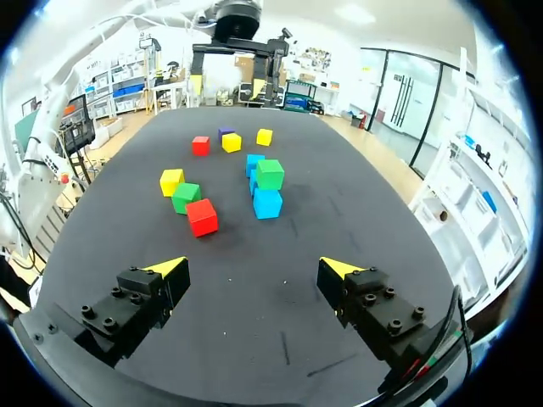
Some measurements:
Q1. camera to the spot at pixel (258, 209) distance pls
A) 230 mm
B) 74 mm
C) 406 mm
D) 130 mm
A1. A

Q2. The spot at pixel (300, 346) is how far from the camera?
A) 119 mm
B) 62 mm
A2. A

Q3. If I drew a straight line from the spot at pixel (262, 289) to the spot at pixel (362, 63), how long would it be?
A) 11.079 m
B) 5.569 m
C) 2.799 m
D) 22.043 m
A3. B

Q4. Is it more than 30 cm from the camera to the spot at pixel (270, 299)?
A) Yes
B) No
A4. B

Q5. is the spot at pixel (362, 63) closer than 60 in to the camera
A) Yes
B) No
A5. B

